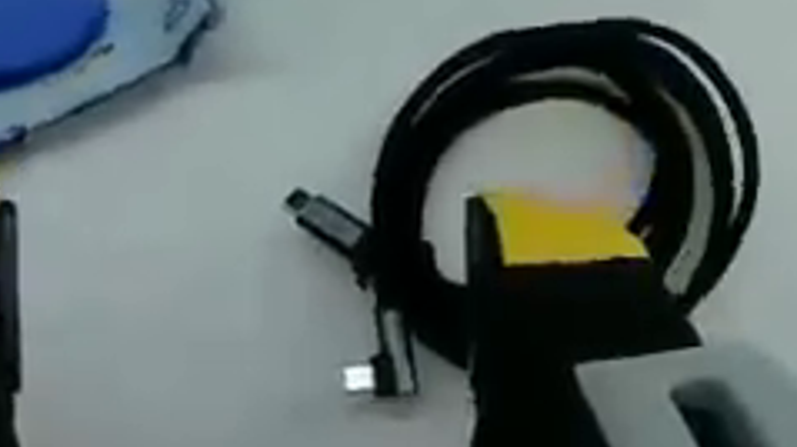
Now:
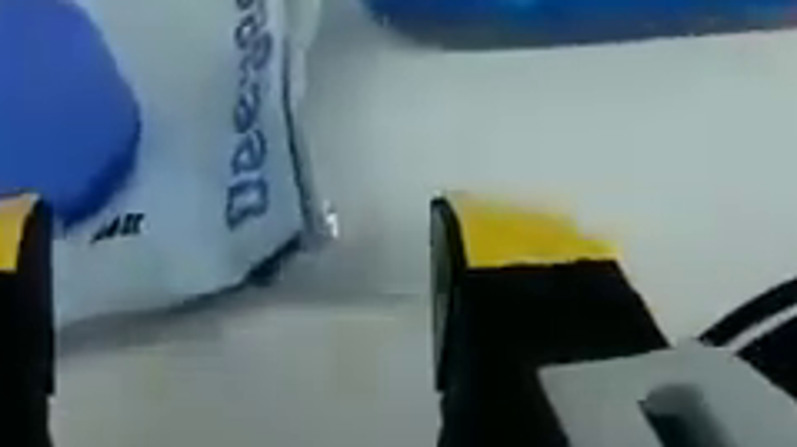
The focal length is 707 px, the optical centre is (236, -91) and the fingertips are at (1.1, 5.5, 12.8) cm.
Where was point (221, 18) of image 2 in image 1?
out of view
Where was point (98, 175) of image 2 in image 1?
[80, 37]
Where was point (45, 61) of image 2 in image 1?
out of view
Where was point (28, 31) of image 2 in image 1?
out of view
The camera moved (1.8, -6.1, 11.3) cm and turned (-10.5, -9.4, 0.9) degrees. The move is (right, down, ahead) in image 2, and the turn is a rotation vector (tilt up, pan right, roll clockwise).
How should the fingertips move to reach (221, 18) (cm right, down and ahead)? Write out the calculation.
In image 1: out of view, so can't triangulate
Depth by eye ≈ 15.7 cm
Right of the camera = (x - centre x) · depth / focal length = (221 - 236) · 15.7 / 707 = -0.3 cm
Down from the camera = (y - centre y) · depth / focal length = (18 - (-91)) · 15.7 / 707 = 2.4 cm
From the fingertips = (right, down, depth) - fingertips = (-0.3, 2.4, 15.7) - (1.1, 5.5, 12.8) = (-1.4, -3.1, 2.9) cm
Between the fingers? no
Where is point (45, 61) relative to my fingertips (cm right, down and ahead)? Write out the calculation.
In image 1: out of view, so can't triangulate
Depth by eye ≈ 17.2 cm
Right of the camera ≈ -4.9 cm
Down from the camera ≈ 3.9 cm
From the fingertips = (right, down, depth) - fingertips = (-4.9, 3.9, 17.2) - (1.1, 5.5, 12.8) = (-6.0, -1.6, 4.4) cm
Between the fingers? no
